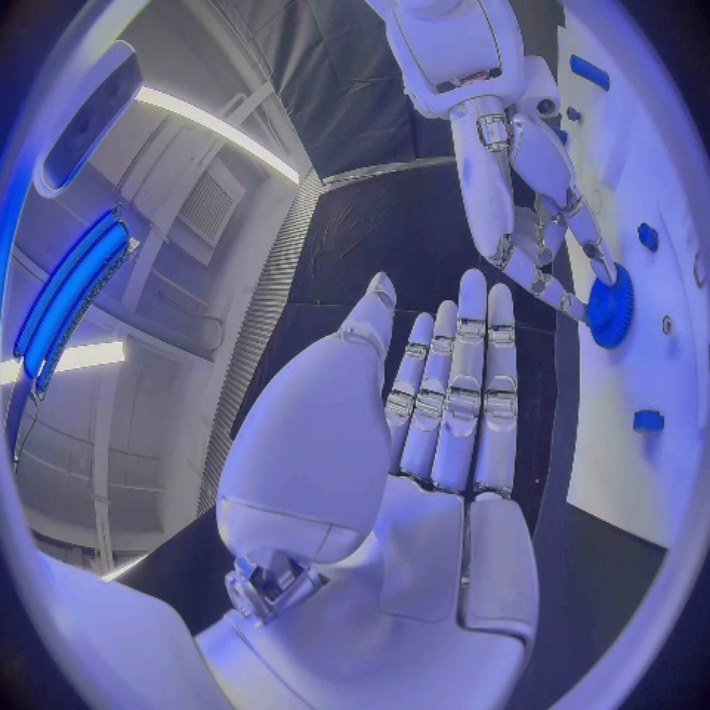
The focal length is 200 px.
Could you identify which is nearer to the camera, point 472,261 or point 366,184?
point 472,261

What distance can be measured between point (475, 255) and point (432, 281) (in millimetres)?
210

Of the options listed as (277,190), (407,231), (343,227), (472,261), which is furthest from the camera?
(277,190)

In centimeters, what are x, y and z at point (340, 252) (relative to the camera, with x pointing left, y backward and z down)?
(9.6, -105.9, -48.3)

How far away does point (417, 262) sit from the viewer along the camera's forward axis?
32.20 inches

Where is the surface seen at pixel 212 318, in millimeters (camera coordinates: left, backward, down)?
(1317, -1510, -295)

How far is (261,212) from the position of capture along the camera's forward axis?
170.5 cm

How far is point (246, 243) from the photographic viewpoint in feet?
5.345

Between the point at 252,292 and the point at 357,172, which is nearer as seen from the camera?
the point at 357,172

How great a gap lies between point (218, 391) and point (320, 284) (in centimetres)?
109.1

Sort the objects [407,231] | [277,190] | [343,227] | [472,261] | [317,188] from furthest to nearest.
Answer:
[277,190] → [317,188] → [343,227] → [407,231] → [472,261]

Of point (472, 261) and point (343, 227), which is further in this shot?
point (343, 227)

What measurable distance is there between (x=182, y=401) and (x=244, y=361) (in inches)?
31.18

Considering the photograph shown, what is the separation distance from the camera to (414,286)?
0.795 meters

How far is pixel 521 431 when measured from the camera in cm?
48.8

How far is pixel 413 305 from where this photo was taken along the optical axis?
30.60 inches

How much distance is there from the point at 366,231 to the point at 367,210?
0.146 meters

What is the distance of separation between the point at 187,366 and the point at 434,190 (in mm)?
2125

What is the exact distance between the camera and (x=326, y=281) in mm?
1053

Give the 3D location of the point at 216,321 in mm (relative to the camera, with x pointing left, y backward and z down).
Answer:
(1277, -1529, -274)

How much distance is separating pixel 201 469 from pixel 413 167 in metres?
2.357

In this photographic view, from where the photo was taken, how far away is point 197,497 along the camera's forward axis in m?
1.193

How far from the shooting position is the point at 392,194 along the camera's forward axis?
1.004 meters
